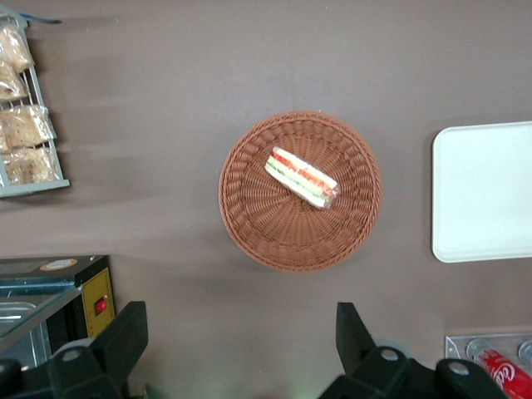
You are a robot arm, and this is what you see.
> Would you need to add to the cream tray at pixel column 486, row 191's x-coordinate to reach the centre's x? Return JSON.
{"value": "no"}
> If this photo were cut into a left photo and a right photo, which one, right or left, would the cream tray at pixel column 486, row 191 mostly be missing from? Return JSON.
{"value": "left"}
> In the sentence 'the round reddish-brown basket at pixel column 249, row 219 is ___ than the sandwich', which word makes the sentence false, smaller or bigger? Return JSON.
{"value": "smaller"}
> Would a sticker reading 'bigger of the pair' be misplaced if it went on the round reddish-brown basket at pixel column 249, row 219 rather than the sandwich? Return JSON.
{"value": "no"}
